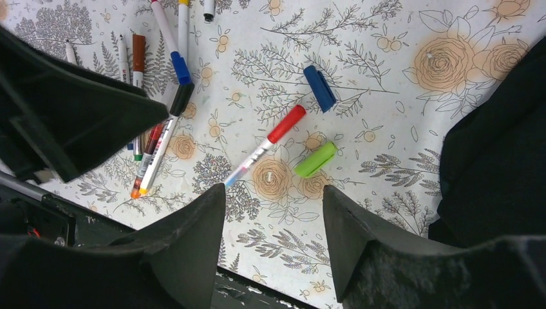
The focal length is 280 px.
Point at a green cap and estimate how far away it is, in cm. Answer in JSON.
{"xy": [311, 164], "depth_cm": 24.6}
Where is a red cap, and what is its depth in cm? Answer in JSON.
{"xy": [296, 114], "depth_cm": 24.7}
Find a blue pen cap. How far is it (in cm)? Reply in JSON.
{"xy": [321, 89], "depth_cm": 23.8}
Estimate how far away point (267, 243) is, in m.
0.276
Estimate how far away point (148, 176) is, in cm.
31.1
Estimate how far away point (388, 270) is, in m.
0.062
